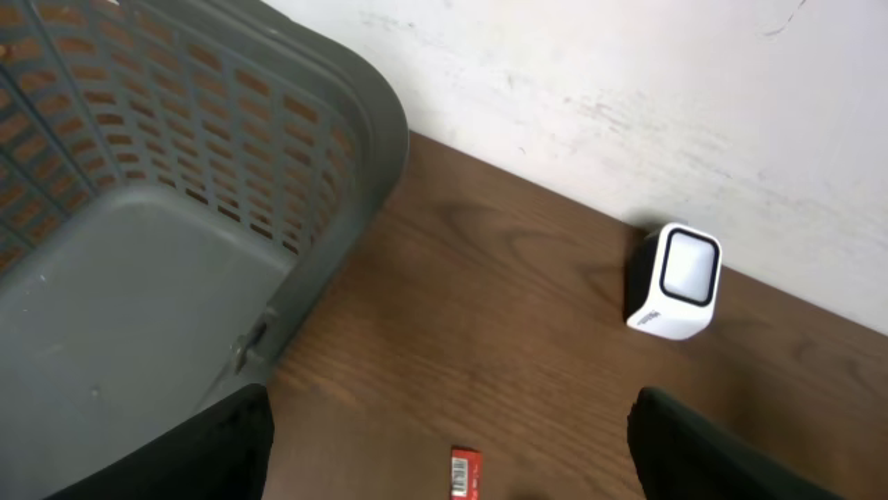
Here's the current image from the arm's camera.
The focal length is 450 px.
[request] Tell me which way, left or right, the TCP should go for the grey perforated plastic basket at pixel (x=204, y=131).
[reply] left
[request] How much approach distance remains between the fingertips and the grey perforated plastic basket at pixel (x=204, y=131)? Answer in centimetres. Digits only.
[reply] 30.9
